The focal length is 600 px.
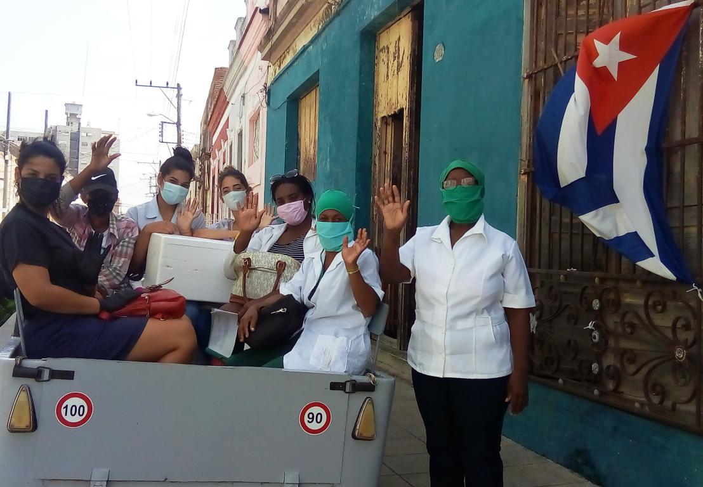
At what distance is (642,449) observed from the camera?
3.09 m

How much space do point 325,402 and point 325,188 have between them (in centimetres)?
608

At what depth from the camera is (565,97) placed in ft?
10.7

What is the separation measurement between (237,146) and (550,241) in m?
13.3

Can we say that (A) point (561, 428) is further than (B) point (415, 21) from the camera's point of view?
No

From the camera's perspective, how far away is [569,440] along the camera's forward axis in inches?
141

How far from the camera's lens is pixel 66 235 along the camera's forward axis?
2600 mm

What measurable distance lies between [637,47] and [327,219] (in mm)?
1740

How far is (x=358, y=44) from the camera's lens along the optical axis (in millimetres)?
7051

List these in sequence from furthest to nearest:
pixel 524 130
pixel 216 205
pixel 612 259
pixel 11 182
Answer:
pixel 11 182
pixel 216 205
pixel 524 130
pixel 612 259

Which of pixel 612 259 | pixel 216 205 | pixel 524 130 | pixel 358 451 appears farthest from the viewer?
pixel 216 205

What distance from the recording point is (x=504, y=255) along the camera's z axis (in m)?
2.44

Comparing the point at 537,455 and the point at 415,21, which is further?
the point at 415,21

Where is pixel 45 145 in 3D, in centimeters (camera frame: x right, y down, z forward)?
(-136, -44, 267)

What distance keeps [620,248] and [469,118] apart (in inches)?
76.8

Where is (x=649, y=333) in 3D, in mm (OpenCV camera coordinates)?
(1522, 459, 3070)

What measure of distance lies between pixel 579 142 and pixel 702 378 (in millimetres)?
1262

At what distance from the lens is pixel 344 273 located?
2631mm

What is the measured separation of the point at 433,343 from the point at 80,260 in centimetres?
151

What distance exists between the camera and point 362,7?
275 inches

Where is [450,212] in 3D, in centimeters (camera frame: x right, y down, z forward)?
(42, -13, 256)

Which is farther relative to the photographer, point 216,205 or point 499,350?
point 216,205

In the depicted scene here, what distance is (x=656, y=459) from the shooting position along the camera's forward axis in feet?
9.86
